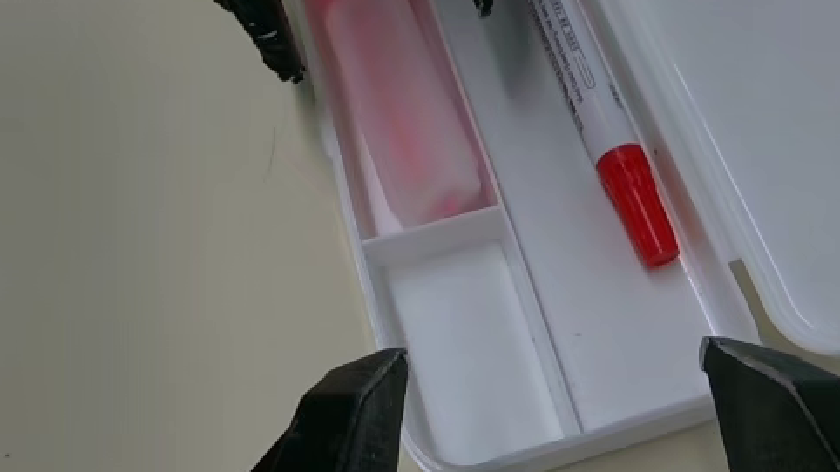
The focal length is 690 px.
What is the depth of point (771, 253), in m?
0.168
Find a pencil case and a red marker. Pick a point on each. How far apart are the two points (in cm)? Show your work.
Pencil case: pixel (518, 401), depth ≈ 16.7 cm
Red marker: pixel (586, 86), depth ≈ 19.0 cm
Offset across the image ≈ 8.6 cm
Depth offset = 19.0 − 16.7 = 2.3 cm
Distance = √(offset across the image² + depth offset²) = √(8.6² + 2.3²) = 8.9 cm
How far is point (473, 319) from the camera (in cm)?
17.4
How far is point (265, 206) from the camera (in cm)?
18.8
